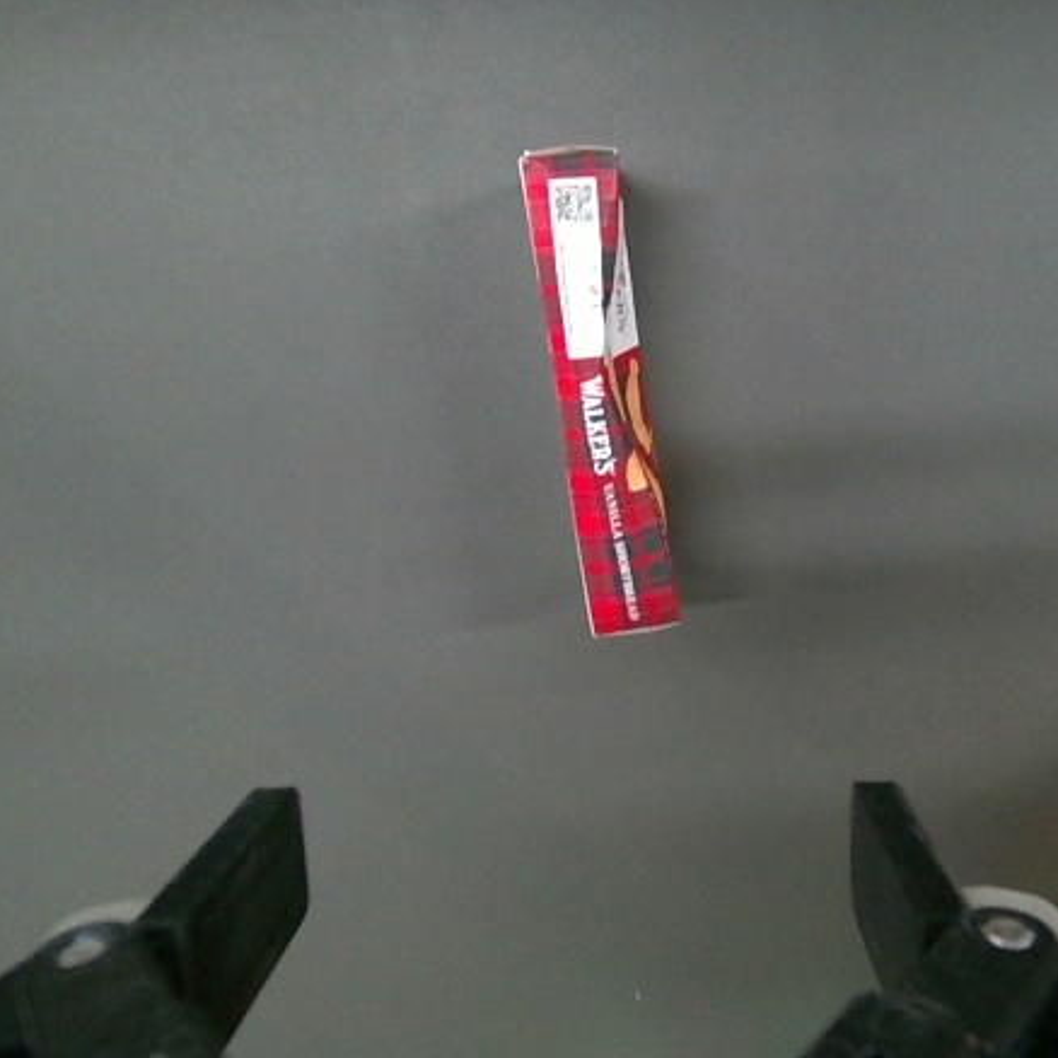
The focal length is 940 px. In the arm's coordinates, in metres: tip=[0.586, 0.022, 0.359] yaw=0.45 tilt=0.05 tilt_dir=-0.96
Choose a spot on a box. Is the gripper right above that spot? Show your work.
Box: at (607, 426)
Going straight down, the gripper lands at: (604, 474)
Offset right in the image ≈ 0.002 m
Offset up in the image ≈ 0.023 m
Image right, in the arm's axes = (cos(yaw), sin(yaw)) = (cos(0.45), sin(0.45)) = (0.900, 0.435)
Image up, in the arm's axes = (-sin(yaw), cos(yaw)) = (-0.435, 0.900)
Move = offset right × image right + offset up × image up = 0.002 × (0.900, 0.435) + 0.023 × (-0.435, 0.900) = (-0.008, 0.022) m
Target = tip + move = (0.586, 0.022) + (-0.008, 0.022) = (0.578, 0.044) m
Distance to move = √((-0.008)² + 0.022²) = 0.023 m
Lined up (within 0.02 m)? 0.023 ≥ 0.02, so no
